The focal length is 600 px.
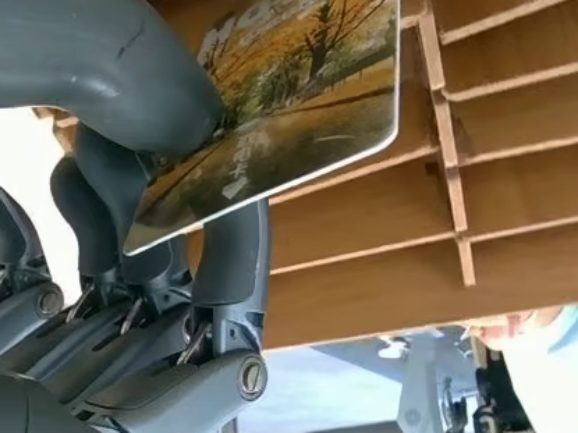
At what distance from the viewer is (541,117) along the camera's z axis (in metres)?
0.173

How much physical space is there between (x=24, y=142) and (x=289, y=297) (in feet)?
0.599

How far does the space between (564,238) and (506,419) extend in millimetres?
1995

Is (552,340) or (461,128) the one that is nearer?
(461,128)

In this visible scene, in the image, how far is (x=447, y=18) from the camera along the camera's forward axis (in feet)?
0.496

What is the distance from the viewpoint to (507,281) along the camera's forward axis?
0.695 feet

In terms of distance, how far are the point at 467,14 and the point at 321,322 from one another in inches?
4.72

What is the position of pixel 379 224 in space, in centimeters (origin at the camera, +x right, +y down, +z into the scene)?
(2.8, 0.3, 20.0)

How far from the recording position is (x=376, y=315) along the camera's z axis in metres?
0.223

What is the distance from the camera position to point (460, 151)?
17.3 cm

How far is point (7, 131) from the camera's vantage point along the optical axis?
0.307 m

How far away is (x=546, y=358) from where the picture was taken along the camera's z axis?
0.811m

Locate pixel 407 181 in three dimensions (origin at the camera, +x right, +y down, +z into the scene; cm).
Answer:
(3.8, -1.1, 20.3)

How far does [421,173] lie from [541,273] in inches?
2.08

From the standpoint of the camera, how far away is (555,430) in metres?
0.799

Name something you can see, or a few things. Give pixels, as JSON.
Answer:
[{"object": "room key", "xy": [277, 91]}]
